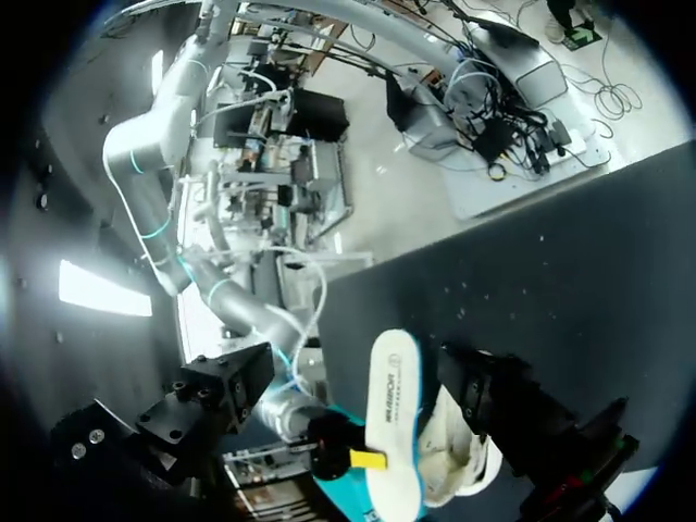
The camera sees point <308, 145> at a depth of 1.9 m.
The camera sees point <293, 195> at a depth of 2.3 m.
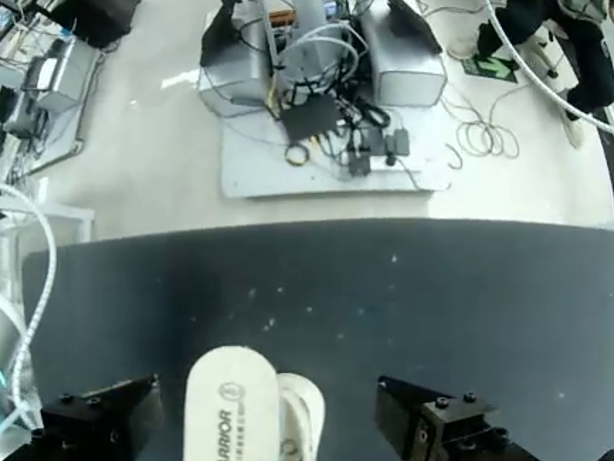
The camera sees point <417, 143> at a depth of 1.0 m.
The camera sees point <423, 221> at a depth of 0.3 m.
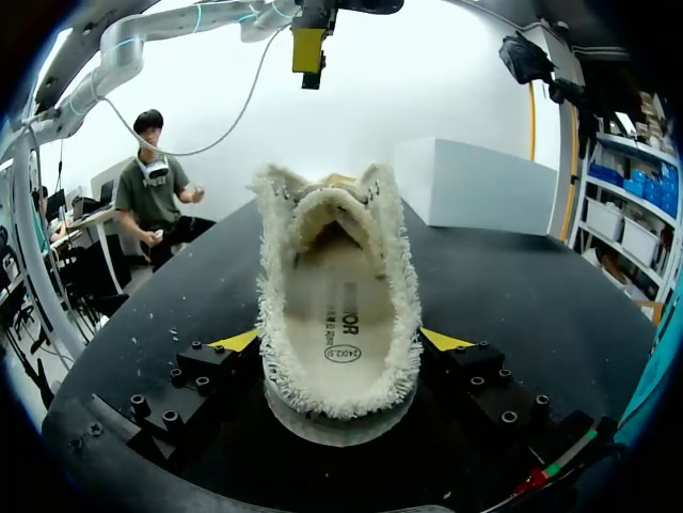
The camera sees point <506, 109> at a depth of 1.2 m.
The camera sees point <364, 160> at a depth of 1.5 m.
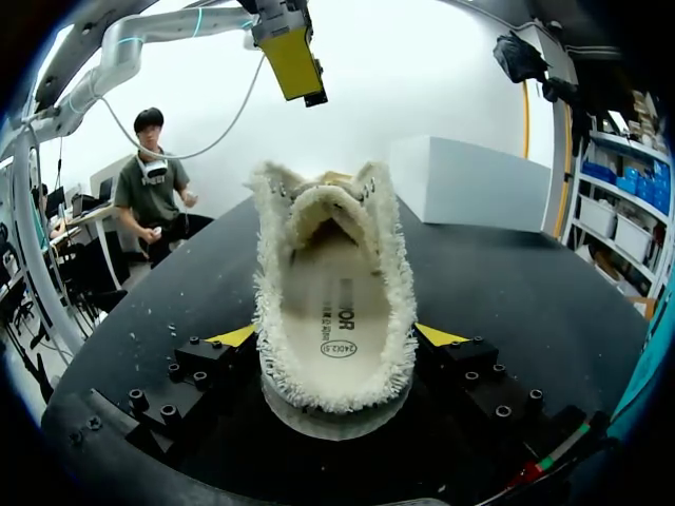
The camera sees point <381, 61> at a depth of 1.1 m.
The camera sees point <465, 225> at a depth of 0.3 m.
